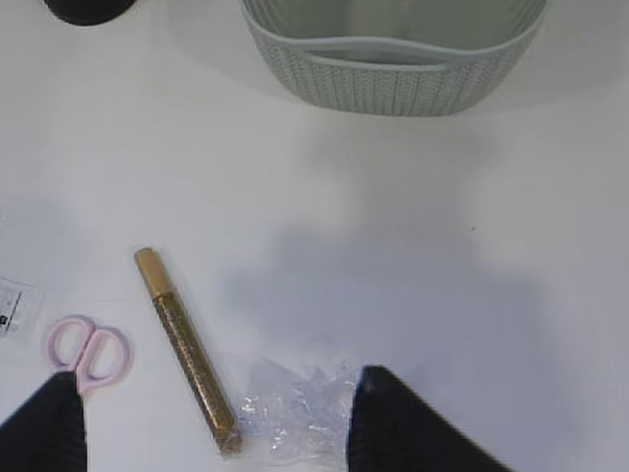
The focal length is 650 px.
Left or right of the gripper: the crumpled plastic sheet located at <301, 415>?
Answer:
right
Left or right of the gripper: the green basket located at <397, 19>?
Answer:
right
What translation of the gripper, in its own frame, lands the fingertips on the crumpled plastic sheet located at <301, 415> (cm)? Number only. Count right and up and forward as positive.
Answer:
(5.1, -15.5, 18.4)
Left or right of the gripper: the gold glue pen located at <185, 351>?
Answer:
left
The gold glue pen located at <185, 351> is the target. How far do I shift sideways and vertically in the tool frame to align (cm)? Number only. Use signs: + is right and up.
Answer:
(-1.2, -12.9)
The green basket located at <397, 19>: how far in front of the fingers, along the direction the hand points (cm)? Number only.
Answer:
32.2
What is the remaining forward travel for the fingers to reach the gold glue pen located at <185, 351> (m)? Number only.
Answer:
0.210
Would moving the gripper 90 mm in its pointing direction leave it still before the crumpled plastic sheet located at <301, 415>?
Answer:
yes
